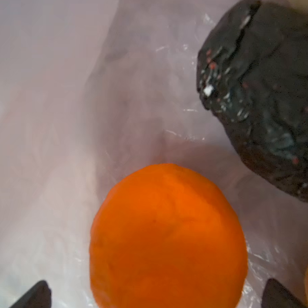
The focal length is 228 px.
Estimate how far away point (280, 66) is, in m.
0.072
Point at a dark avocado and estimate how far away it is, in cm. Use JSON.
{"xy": [300, 101], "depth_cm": 7.0}
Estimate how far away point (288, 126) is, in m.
0.072
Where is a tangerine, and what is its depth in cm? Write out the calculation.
Pixel: (167, 255)
Edges: (97, 213), (239, 299)
Size in pixels = √((239 - 97)² + (299 - 213)²) = 166 px
Actual size ≈ 6.8 cm
Distance = focal length × actual size / size in pixels = 228 × 6.8 / 166 = 9.3 cm
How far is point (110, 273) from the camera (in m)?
0.093
